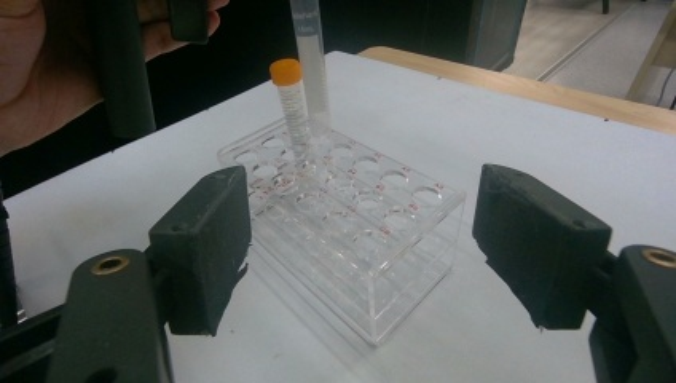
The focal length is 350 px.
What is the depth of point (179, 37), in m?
0.181
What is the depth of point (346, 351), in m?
0.207
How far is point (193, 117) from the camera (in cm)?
45.2
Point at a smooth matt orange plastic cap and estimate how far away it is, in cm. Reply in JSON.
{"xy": [284, 67], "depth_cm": 23.2}
